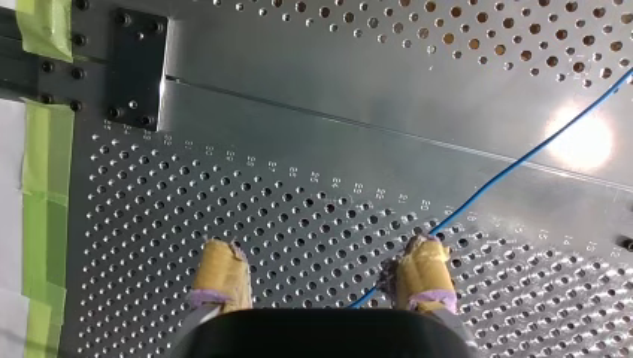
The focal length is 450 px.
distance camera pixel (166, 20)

Pixel (166, 20) appears at a camera distance of 38.0 centimeters.

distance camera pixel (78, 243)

Pixel (78, 243) appears at a camera distance of 45.8 centimeters.

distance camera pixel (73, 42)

Pixel (73, 42) appears at a camera distance of 40.2 centimeters.

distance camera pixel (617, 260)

Pixel (617, 260) appears at a camera distance of 37.5 centimeters.

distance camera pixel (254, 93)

Pixel (254, 93) appears at a camera distance of 38.8 centimeters.

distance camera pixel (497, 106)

Pixel (497, 106) appears at a camera distance of 35.9 centimeters.

